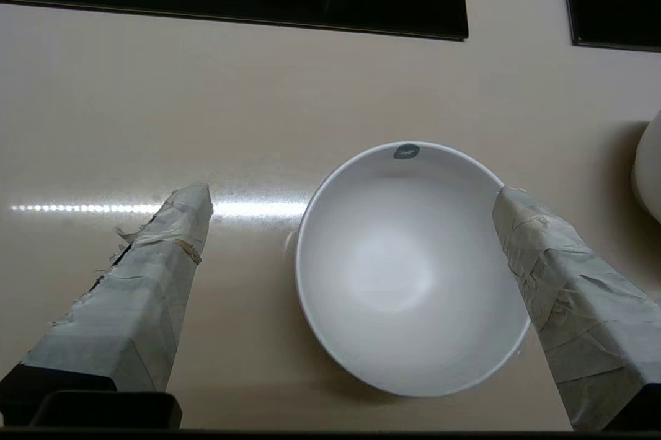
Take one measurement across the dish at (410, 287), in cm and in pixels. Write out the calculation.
Actual size ≈ 11.5 cm
Opposite edges: (386, 144), (429, 397)
Size in pixels = √((429 - 386)² + (397 - 144)²) = 257 px
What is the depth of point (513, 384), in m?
0.249
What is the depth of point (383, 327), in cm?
21.5
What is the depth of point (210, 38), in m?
0.251
